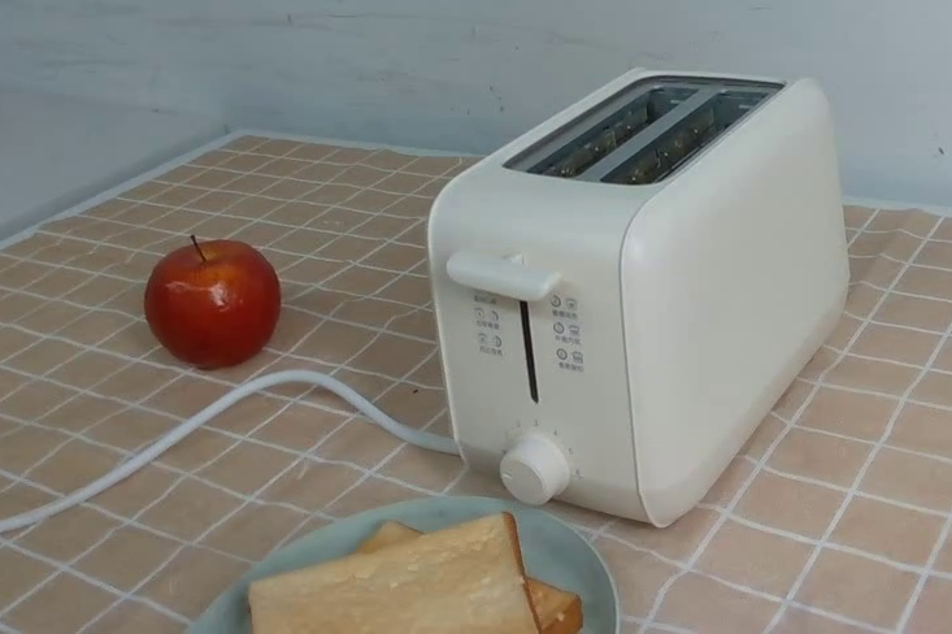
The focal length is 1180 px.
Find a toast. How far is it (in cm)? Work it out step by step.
Position in the image: (434, 583)
Endpoints: (285, 573), (524, 573)
Apparent span = 524 - 285 = 239 px
True span ≈ 10.2 cm
Depth = focal length * true span / apparent span = 1180 * 10.2 / 239 = 50.4 cm
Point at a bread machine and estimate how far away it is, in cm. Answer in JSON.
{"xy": [637, 235], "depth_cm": 48.7}
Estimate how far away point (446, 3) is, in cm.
102.7
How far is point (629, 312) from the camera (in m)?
0.49
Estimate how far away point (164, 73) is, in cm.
127.4
